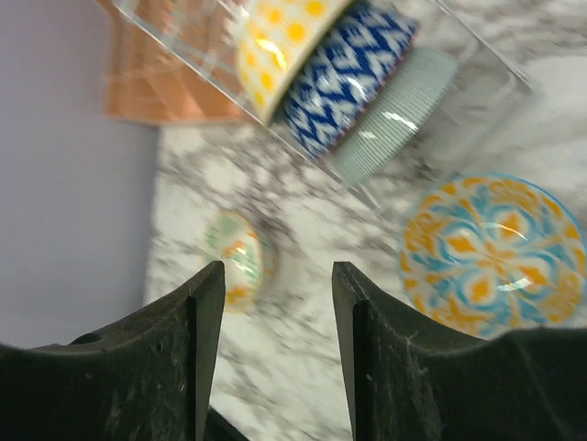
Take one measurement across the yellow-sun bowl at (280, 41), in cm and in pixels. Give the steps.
Physical size ≈ 4.3 cm
Edges: (243, 16), (305, 59)
Apparent size = sqrt((305 - 243)^2 + (59 - 16)^2) = 75 px
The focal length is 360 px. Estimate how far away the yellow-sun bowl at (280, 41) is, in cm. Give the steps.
Depth = focal length * physical size / apparent size = 360 * 4.3 / 75 = 20.6 cm
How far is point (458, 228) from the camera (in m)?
0.295
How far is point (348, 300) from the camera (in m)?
0.112
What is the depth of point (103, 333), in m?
0.079
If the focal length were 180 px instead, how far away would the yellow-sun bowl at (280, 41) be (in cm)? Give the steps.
Depth = focal length * physical size / apparent size = 180 * 4.3 / 75 = 10.3 cm
